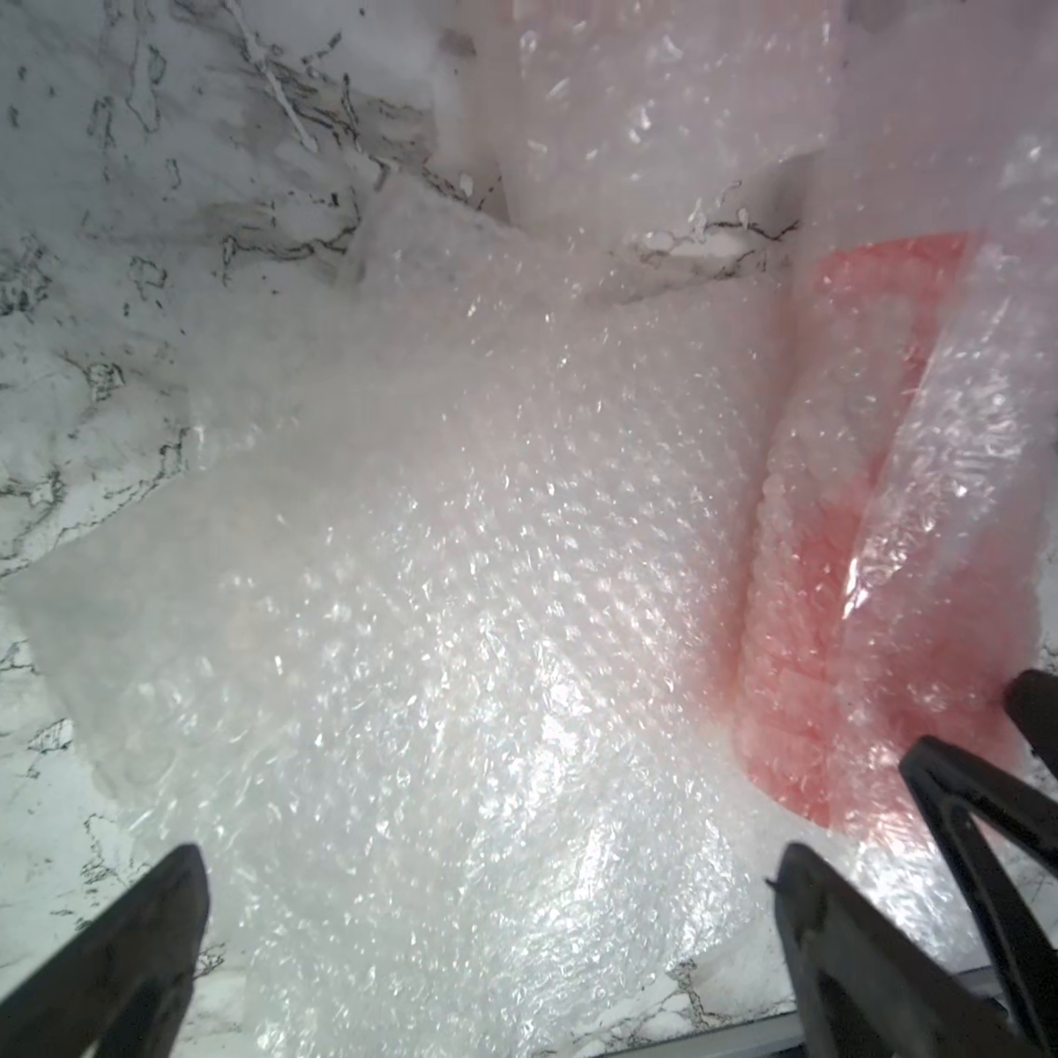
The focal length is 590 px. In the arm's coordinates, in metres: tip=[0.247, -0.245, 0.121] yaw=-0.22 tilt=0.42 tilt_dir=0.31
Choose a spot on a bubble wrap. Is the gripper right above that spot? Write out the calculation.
Bubble wrap: at (385, 655)
Spot straight below the gripper: (357, 622)
Offset right in the image ≈ 0.009 m
Offset up in the image ≈ -0.011 m
Image right, in the arm's axes = (cos(yaw), sin(yaw)) = (cos(-0.22), sin(-0.22)) = (0.976, -0.218)
Image up, in the arm's axes = (-sin(yaw), cos(yaw)) = (0.218, 0.976)
Move = offset right × image right + offset up × image up = 0.009 × (0.976, -0.218) + (-0.011) × (0.218, 0.976) = (0.006, -0.013) m
New position = tip + move = (0.247, -0.245) + (0.006, -0.013) = (0.253, -0.258) m
Distance to move = √(0.006² + (-0.013)²) = 0.014 m
Lined up (within 0.02 m)? 0.014 < 0.02, so yes
